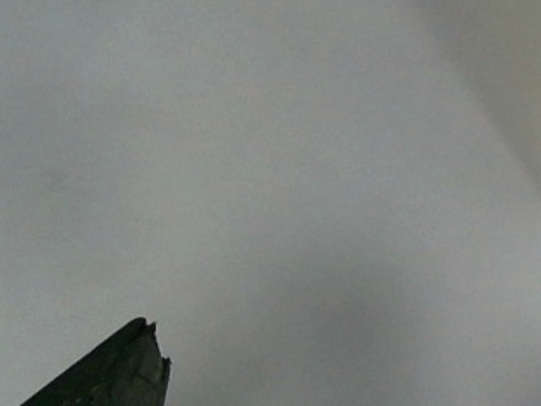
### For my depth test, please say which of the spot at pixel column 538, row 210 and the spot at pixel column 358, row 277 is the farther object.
the spot at pixel column 538, row 210

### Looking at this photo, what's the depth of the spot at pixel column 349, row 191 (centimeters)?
28.3 centimetres

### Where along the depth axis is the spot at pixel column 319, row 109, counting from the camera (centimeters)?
30.3 centimetres

